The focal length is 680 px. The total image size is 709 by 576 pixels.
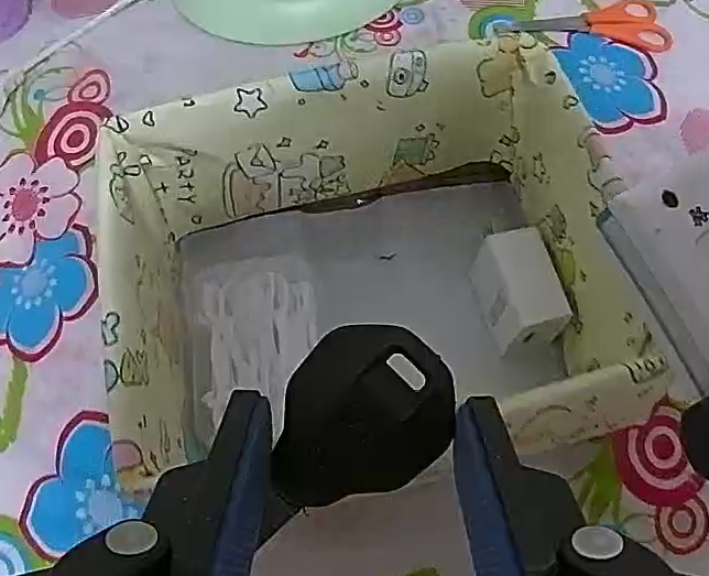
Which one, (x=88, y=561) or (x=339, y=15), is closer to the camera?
(x=88, y=561)

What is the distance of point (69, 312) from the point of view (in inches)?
12.78

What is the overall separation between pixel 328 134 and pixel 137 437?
0.153 m

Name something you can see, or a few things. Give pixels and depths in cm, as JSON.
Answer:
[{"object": "white charger", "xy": [517, 290], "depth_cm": 28.2}, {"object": "pale yellow patterned storage box", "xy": [339, 141], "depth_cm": 29.3}, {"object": "white plastic packet", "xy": [257, 323], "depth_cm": 29.4}]

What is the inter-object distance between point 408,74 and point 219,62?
0.175m

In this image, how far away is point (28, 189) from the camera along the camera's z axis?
35.7cm

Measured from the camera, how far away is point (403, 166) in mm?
319

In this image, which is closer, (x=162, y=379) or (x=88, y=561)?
(x=88, y=561)

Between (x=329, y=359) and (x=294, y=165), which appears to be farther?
(x=294, y=165)

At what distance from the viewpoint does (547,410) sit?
0.206 meters

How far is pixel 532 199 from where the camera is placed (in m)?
0.306

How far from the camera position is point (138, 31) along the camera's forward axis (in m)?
0.413

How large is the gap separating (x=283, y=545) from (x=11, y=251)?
0.215 m

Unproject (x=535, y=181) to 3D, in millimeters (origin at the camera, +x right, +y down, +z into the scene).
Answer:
(82, -48, 296)

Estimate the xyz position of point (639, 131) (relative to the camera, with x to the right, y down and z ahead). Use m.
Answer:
(0.172, -0.092, 0.375)

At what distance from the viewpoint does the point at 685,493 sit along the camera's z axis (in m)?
0.284

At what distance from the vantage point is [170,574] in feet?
0.252

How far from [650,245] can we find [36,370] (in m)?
0.290
